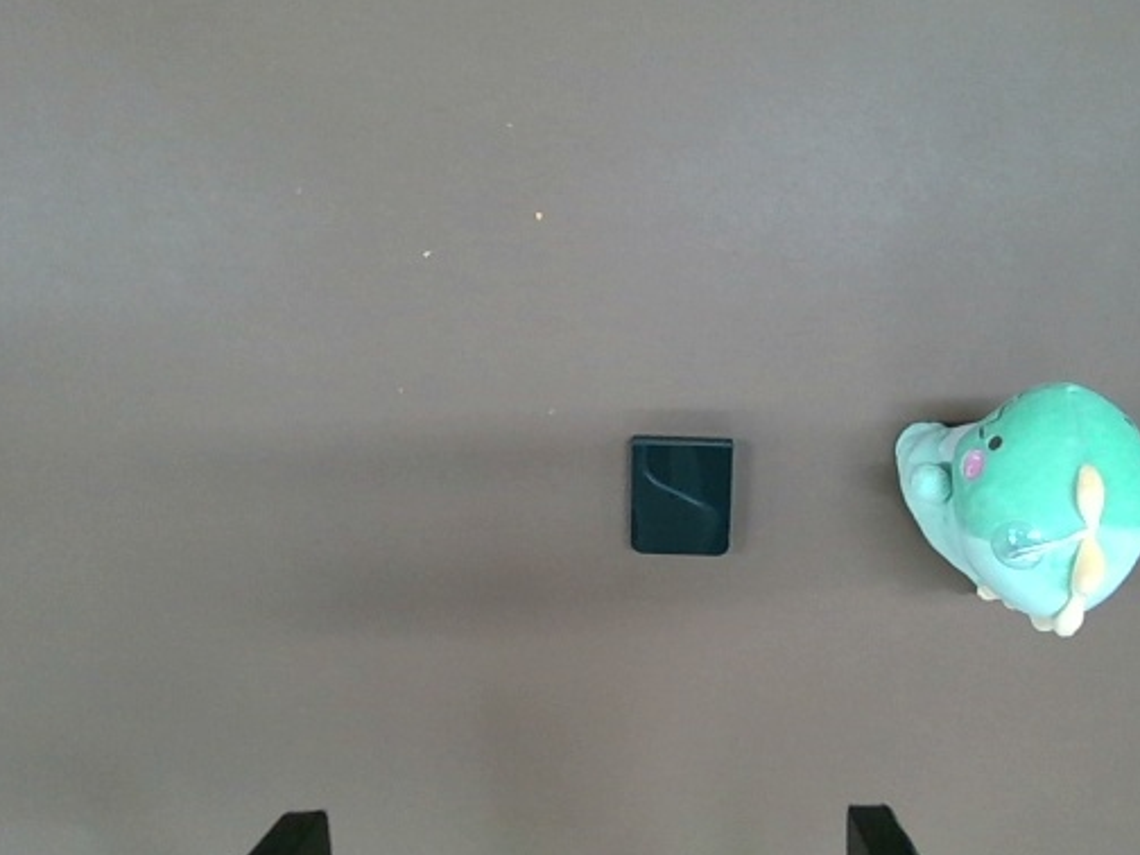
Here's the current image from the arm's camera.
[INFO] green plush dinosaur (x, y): <1032, 505>
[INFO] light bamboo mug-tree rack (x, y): not in view
